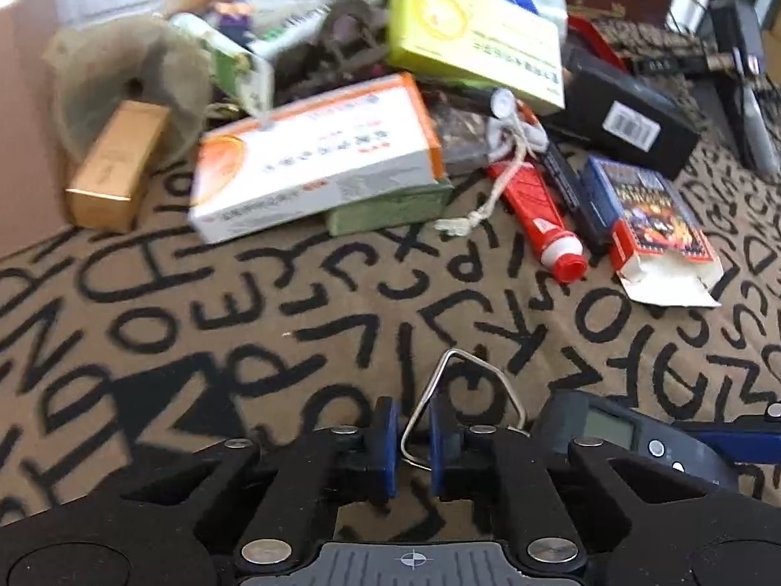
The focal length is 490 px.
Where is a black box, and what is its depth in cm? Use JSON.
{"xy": [624, 118], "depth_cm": 29.1}
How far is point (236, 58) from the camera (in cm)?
20.6
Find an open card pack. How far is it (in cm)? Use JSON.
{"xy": [657, 229], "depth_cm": 25.0}
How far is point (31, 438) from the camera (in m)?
0.131
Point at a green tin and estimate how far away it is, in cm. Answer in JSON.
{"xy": [390, 216], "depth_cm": 23.5}
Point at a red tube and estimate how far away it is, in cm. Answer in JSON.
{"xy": [540, 216], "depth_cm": 25.2}
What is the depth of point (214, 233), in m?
0.207
